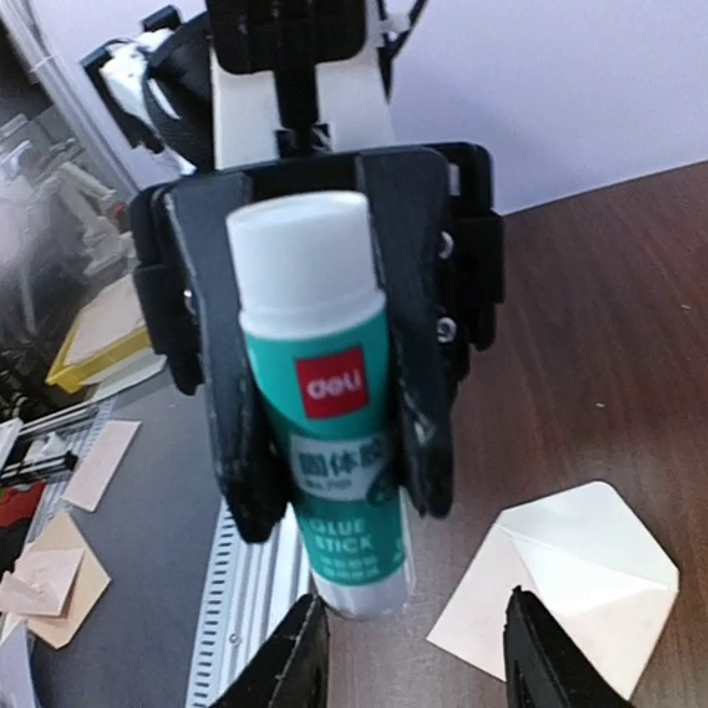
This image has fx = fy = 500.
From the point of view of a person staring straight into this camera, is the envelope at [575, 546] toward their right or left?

Left.

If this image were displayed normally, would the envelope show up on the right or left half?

Right.

